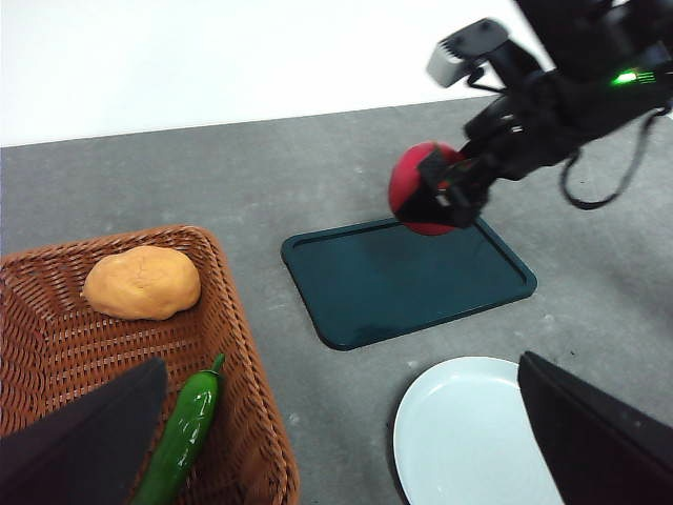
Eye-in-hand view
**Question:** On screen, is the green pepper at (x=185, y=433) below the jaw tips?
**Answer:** yes

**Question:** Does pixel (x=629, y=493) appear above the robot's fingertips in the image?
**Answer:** no

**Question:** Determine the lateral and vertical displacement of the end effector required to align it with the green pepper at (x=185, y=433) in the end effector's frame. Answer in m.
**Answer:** left 0.11 metres / down 0.17 metres

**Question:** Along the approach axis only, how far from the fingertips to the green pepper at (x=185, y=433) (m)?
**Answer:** 0.17 metres

